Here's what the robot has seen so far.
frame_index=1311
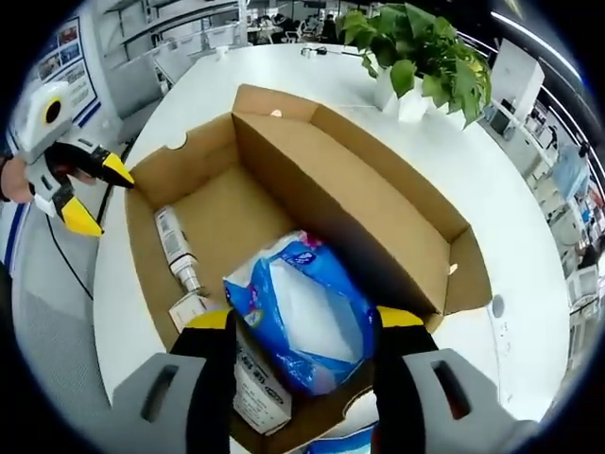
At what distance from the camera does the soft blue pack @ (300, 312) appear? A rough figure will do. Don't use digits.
Thirteen centimetres.

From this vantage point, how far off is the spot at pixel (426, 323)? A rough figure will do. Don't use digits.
Ten centimetres.

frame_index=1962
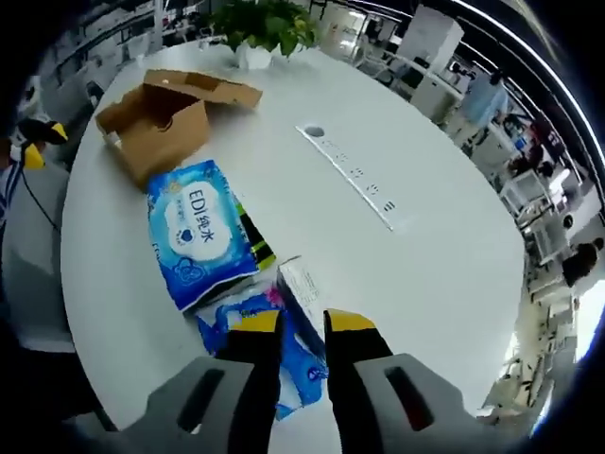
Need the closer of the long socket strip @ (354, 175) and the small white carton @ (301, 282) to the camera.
The small white carton.

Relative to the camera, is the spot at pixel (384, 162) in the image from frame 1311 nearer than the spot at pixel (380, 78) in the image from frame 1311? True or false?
True.

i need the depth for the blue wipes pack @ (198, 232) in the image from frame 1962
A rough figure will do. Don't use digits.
Twenty centimetres.

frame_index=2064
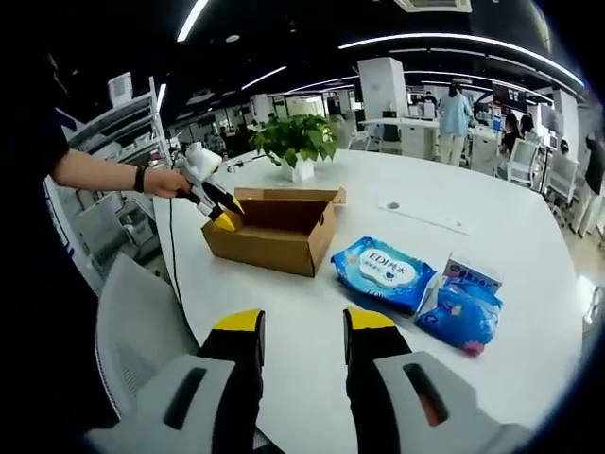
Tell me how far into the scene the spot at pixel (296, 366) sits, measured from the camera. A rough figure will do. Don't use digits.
Twenty-four centimetres.

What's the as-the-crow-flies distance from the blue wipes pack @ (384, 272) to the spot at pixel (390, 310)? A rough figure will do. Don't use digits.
Seven centimetres.

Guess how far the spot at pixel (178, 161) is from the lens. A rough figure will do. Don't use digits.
Thirty-five centimetres.

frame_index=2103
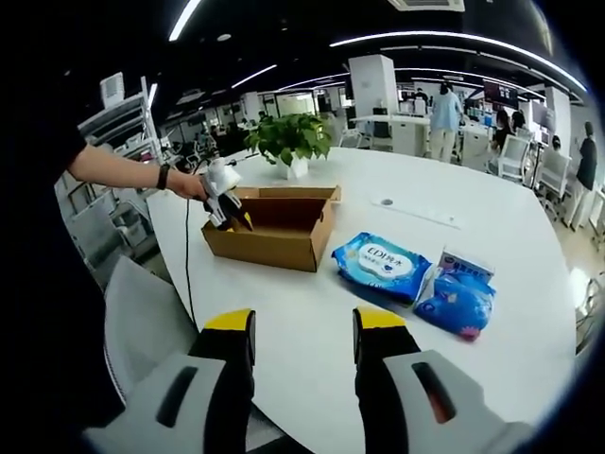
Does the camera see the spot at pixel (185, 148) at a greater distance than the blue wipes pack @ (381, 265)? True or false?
True.

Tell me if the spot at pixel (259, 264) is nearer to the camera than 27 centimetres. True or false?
False.

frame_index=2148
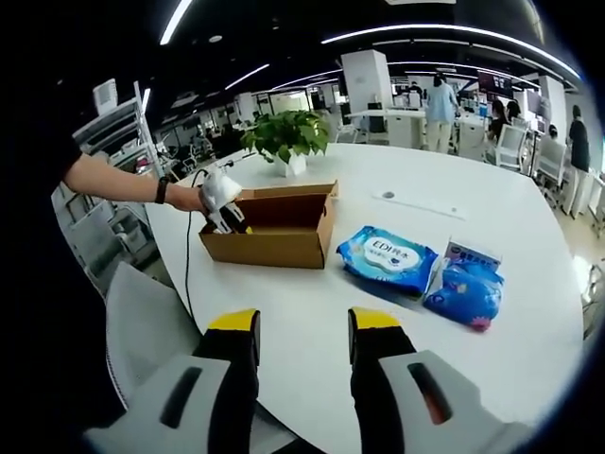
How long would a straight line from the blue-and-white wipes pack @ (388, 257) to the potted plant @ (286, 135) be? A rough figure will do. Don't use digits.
Sixty centimetres.

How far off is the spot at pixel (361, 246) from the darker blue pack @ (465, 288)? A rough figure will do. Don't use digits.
Twenty-one centimetres.

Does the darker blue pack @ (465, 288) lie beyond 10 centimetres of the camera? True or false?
True.

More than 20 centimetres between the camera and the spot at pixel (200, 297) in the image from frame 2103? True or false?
True.

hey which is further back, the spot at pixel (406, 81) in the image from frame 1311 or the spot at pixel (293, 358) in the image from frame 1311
The spot at pixel (406, 81) in the image from frame 1311.

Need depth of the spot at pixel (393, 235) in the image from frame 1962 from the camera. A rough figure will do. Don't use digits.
Twenty-nine centimetres.

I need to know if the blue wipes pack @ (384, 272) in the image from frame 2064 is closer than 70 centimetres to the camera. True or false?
True.

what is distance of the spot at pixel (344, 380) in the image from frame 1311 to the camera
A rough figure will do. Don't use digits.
Eleven centimetres.

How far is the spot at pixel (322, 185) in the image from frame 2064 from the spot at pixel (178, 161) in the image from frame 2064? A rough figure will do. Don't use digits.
Fifty-four centimetres.

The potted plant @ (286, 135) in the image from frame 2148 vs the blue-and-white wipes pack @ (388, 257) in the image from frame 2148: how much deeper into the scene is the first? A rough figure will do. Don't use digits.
Thirty-nine centimetres.

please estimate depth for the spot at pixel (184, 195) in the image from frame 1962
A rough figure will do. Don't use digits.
Twenty-two centimetres.

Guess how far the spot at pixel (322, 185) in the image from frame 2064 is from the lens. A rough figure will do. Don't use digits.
Seventy-seven centimetres.

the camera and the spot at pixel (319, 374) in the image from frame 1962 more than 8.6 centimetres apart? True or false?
True.

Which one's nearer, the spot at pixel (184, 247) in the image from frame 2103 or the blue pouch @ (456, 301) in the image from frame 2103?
The blue pouch @ (456, 301) in the image from frame 2103.

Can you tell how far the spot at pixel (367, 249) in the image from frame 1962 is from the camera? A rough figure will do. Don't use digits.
Twenty-seven centimetres.

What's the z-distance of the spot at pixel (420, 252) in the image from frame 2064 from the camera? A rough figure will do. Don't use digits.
Thirty-eight centimetres.

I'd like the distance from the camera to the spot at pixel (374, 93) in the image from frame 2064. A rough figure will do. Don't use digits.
Four hundred thirty centimetres.

